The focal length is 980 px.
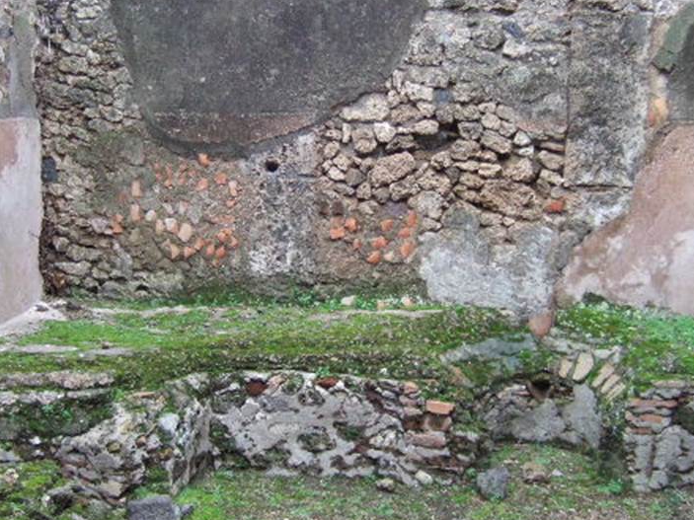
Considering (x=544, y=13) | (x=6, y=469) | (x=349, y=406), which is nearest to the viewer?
(x=6, y=469)

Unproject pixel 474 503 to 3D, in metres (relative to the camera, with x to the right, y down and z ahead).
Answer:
(0.53, 1.02, 4.10)

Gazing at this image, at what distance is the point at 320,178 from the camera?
531 cm

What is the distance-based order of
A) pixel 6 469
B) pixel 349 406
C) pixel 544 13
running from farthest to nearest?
pixel 544 13
pixel 349 406
pixel 6 469

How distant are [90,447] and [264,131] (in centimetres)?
214

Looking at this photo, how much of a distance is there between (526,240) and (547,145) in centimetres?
52

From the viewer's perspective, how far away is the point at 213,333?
4.73 meters

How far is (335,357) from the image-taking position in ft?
14.4

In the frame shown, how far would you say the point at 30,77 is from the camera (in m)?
5.22

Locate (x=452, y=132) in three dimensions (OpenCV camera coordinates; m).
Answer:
(0.57, -0.69, 5.30)

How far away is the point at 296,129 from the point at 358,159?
1.23 feet

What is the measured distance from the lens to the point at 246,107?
5.29 meters

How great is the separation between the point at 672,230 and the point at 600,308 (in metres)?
0.54

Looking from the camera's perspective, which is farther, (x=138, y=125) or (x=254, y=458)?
(x=138, y=125)

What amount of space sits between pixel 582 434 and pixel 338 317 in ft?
4.39

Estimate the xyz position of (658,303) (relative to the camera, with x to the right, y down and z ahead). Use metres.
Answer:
(1.62, 0.23, 5.08)

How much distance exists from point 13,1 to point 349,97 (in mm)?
1807

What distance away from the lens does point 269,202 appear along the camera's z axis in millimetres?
5322

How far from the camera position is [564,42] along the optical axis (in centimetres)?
516

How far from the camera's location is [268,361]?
4.36m

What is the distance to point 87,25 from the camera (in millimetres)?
5323

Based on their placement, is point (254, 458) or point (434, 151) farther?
point (434, 151)

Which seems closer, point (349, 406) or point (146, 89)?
point (349, 406)
